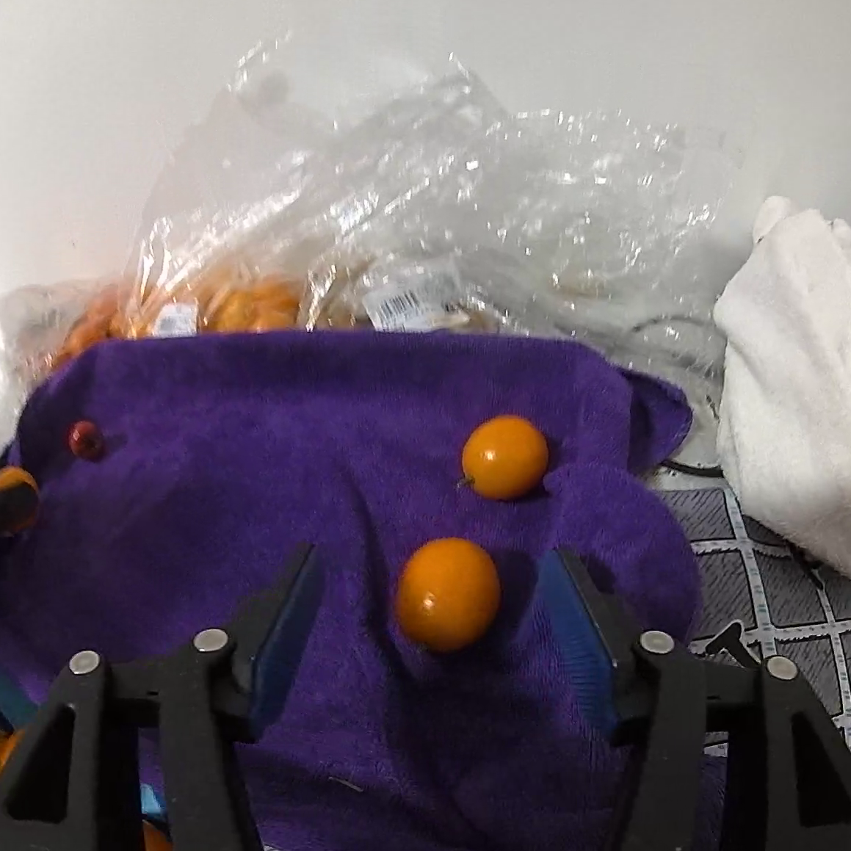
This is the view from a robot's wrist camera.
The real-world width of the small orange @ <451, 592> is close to 3.0 cm.
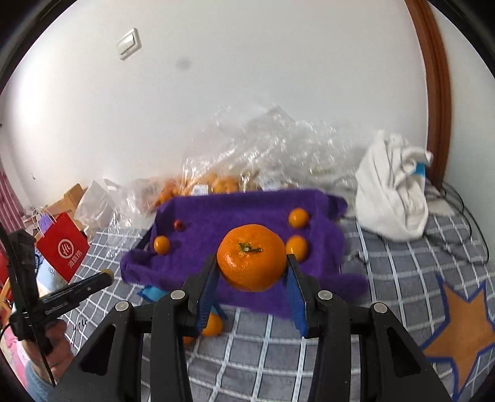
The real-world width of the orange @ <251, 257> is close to 3.9 cm.
